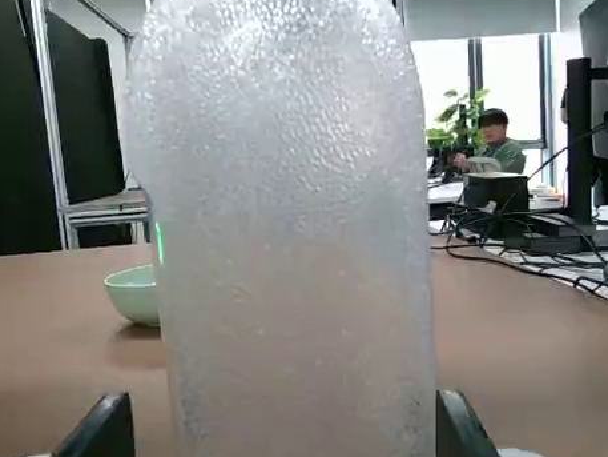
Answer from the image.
> What is the distance between the camera and the point at (157, 372)?
47.2 cm.
> Checking: how far is the point at (197, 333) from my camera right now?
13.0 cm.
> Need the closer of the point at (496, 245) and the point at (272, 236) to the camera.
The point at (272, 236).
